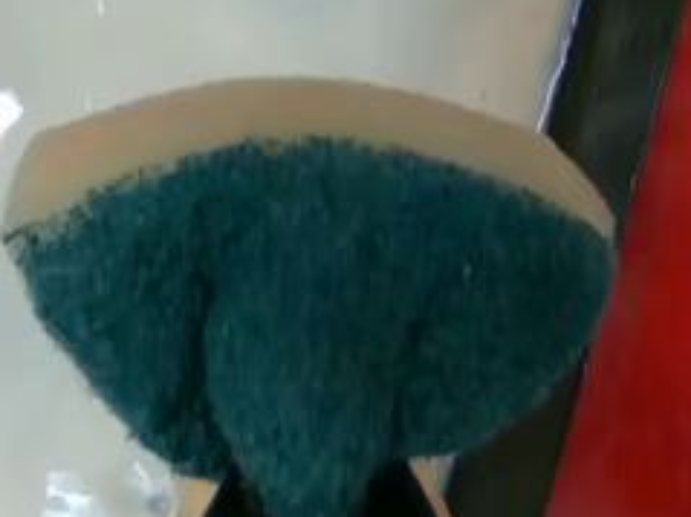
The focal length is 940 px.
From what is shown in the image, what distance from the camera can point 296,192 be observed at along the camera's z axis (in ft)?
0.264

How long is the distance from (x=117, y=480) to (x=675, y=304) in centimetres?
13.2

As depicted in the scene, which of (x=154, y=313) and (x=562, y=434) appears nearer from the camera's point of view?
(x=154, y=313)

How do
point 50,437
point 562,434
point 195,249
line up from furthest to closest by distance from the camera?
point 50,437 > point 562,434 > point 195,249

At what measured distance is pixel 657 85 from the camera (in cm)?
17.3

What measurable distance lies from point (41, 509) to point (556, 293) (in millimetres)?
156

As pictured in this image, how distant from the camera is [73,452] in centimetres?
20.9

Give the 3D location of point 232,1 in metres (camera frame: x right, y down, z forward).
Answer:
(-0.025, -0.056, 0.200)

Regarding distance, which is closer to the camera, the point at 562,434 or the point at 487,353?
the point at 487,353

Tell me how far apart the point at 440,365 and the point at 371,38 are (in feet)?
0.426

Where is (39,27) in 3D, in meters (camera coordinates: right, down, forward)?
(-0.066, -0.050, 0.197)

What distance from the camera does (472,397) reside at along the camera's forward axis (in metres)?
0.090

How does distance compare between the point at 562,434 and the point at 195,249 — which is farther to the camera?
the point at 562,434

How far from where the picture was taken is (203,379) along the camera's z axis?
8.5 centimetres

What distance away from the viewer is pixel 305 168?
0.263 feet

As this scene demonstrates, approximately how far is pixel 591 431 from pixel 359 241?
156 mm

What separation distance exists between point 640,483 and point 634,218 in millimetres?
62

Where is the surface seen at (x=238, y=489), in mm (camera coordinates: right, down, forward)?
(-10, 20, 86)

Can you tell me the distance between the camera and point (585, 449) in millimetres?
222

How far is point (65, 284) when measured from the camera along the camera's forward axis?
8.1cm

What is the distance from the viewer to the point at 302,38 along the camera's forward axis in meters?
0.202

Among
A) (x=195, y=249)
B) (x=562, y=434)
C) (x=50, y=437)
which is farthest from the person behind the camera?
(x=50, y=437)

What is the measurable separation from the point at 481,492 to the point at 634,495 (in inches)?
1.86
